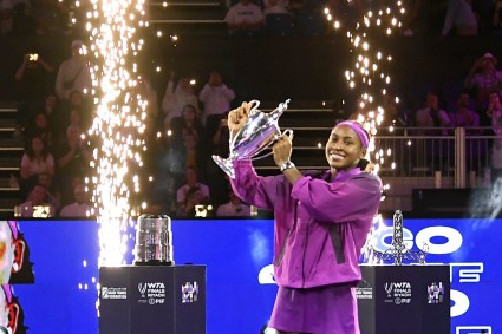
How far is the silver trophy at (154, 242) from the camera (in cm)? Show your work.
Opposite edges: (153, 214), (153, 264)
Physical span ≈ 25.9 cm
Span in the image = 264 − 214 = 50 px
Focal length ≈ 1750 px
Distance from the camera = focal length × physical span ÷ span in the image = 1750 × 25.9 ÷ 50 = 906.5 cm
